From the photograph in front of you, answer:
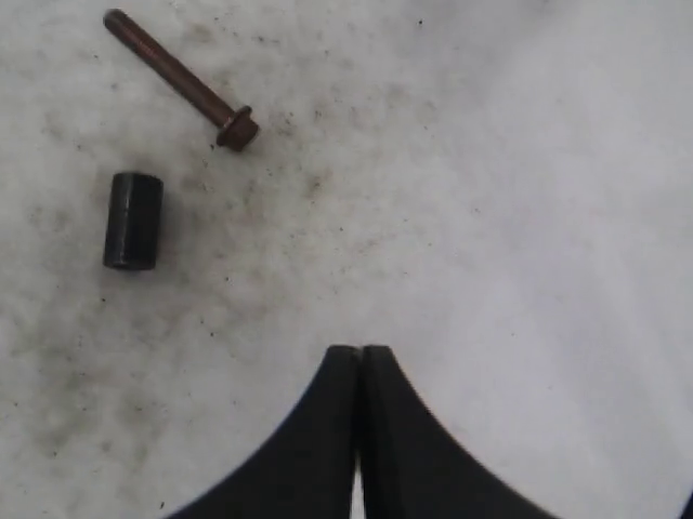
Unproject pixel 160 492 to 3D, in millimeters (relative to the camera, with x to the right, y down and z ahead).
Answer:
(-60, 83, 174)

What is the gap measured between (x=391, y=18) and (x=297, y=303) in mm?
125

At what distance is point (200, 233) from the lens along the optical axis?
0.19 m

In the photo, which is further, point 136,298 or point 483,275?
point 483,275

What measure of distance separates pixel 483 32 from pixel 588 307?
0.13 meters

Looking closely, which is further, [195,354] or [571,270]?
[571,270]

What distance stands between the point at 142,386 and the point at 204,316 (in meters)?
0.03

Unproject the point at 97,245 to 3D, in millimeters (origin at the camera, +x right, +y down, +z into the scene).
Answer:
(-82, 3, 176)

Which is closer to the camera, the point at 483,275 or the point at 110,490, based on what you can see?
the point at 110,490

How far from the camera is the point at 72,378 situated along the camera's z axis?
0.17 meters

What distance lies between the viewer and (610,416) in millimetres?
238

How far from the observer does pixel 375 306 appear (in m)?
0.21

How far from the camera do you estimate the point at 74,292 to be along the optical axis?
0.17 metres

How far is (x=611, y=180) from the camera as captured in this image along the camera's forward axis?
255 millimetres

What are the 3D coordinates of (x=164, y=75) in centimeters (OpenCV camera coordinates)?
(-6.4, -5.6, 18.8)

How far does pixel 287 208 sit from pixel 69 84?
0.271ft

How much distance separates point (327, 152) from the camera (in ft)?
0.68

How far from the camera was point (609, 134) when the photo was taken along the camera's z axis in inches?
10.15

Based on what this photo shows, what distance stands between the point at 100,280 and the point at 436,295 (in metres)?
0.12

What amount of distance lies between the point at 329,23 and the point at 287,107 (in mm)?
41

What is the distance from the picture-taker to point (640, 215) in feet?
0.84
